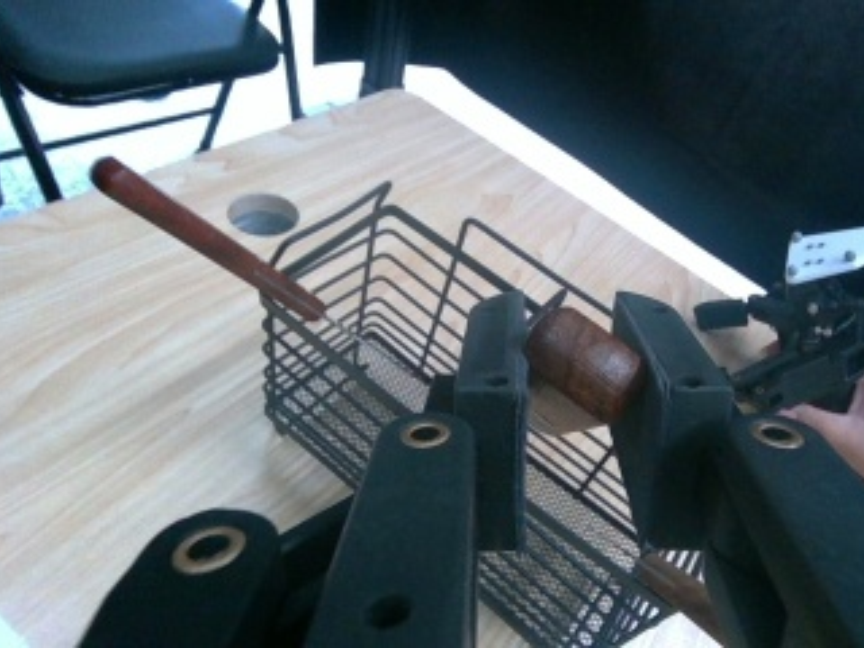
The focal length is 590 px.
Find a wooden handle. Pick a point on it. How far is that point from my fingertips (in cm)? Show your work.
Where the fingertips would meet: at (563, 363), depth ≈ 11.4 cm
Wooden handle: at (587, 363), depth ≈ 9.0 cm
Ahead = object depth − fingertip depth = 9.0 − 11.4 = -2.4 cm
Right of the fingertips ≈ 0.2 cm
Down from the fingertips ≈ -0.2 cm
Total distance = √(ahead² + right² + down²) = √((-2.4)² + 0.2² + (-0.2)²) = 2.4 cm
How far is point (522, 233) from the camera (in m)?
0.511
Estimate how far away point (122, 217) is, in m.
0.399
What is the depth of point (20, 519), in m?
0.266
